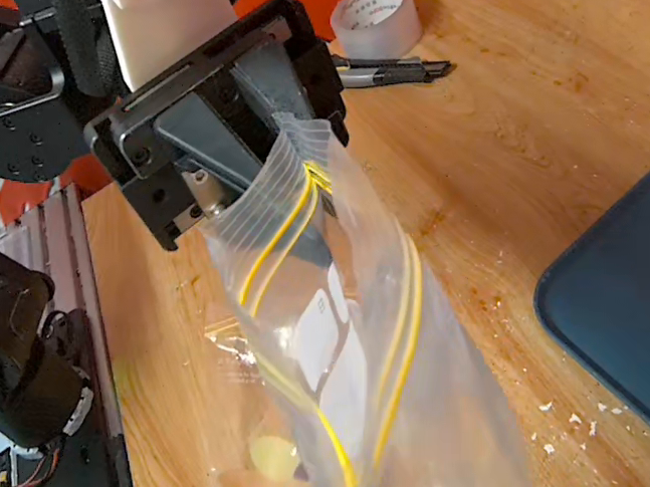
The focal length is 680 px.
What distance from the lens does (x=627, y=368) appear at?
412mm

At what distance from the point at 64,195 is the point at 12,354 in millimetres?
348

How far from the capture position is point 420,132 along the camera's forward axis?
2.050 feet

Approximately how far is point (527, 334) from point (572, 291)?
4.1cm

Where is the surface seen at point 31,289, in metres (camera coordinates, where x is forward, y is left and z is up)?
(0.508, 0.211, -0.028)

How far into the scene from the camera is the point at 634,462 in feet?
1.26

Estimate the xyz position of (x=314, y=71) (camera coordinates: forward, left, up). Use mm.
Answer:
(285, 4, 70)

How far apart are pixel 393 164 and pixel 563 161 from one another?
152 mm

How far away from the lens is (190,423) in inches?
20.65

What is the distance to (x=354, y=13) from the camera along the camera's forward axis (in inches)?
28.22

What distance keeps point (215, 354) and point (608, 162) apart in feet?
1.11

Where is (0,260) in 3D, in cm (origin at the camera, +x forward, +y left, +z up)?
(49.4, 22.7, -0.8)

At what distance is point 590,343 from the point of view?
0.43 m

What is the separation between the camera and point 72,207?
2.568ft

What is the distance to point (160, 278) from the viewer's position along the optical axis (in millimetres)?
639

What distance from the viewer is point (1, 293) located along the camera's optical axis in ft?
1.61

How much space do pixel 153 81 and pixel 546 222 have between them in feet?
1.10
